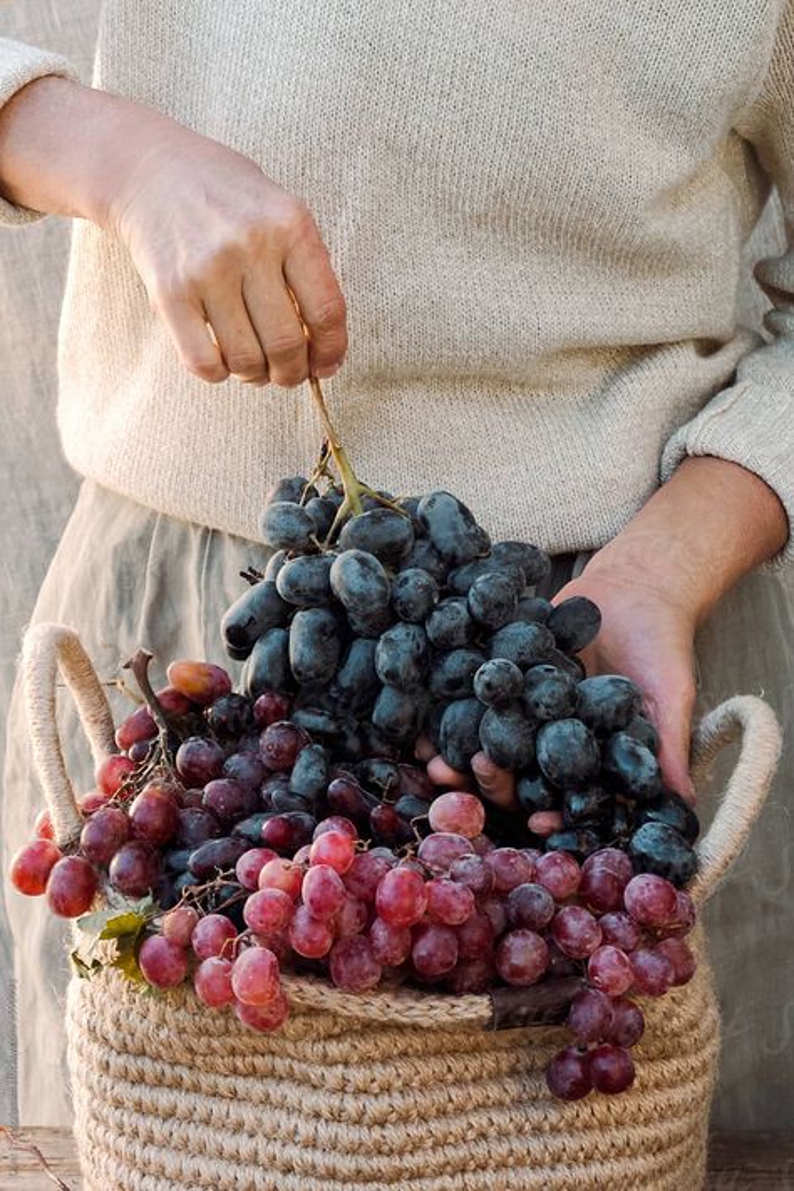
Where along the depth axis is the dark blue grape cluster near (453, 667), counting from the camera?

81 cm

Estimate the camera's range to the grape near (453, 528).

84 cm

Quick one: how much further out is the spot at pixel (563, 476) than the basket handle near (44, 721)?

17 cm

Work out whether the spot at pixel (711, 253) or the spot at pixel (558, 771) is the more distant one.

the spot at pixel (711, 253)

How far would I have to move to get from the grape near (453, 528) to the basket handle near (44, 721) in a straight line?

18 cm

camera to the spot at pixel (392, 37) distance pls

94 cm

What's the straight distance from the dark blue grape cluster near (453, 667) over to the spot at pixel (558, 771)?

6 cm

